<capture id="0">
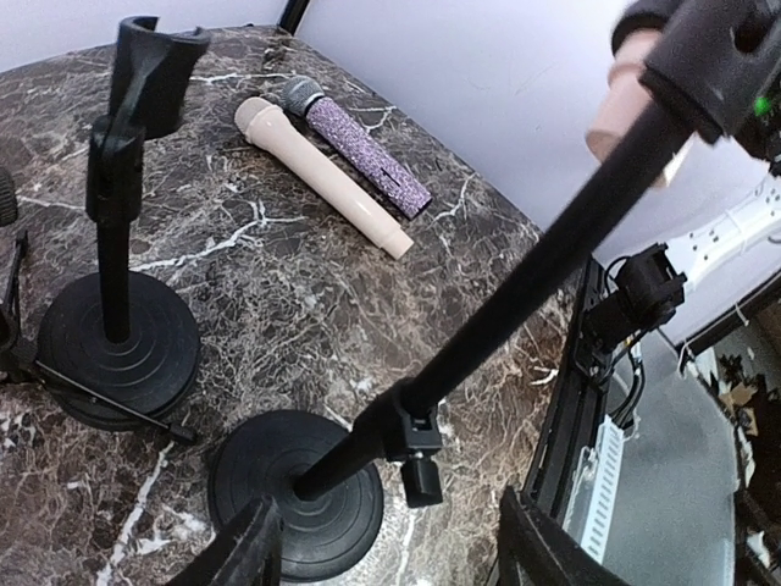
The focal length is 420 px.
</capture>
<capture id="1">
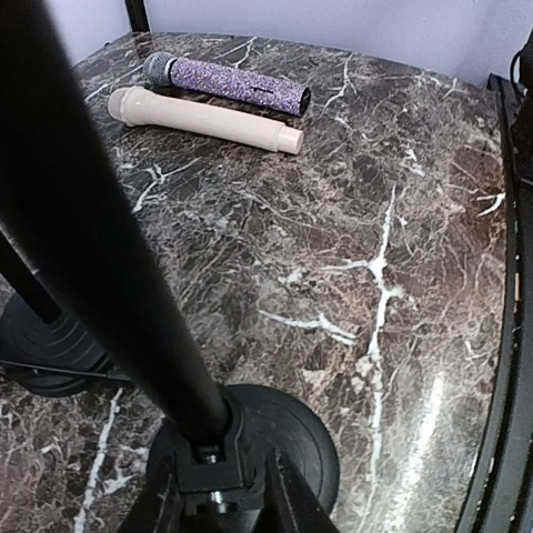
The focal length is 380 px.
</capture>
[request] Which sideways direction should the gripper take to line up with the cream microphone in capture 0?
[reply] Left.
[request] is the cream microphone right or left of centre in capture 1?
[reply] Left.
